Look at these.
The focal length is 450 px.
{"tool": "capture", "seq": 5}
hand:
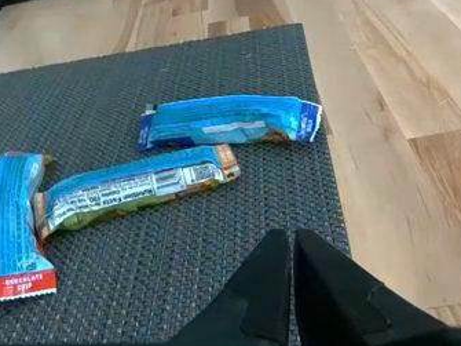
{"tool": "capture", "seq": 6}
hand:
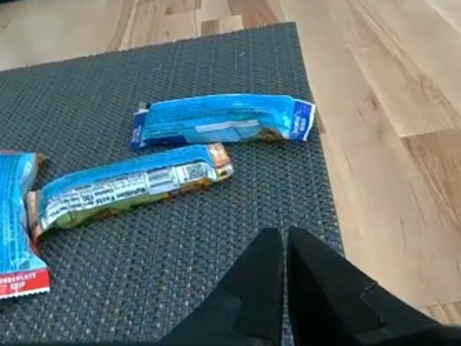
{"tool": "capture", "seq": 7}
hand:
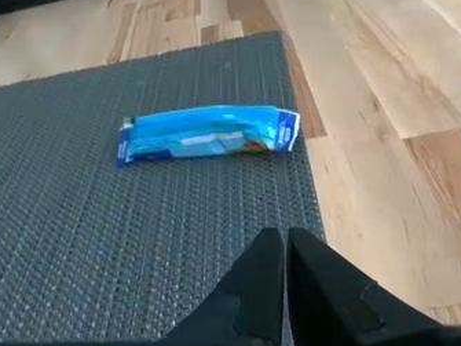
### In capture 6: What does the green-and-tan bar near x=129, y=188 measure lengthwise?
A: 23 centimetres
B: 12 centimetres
B

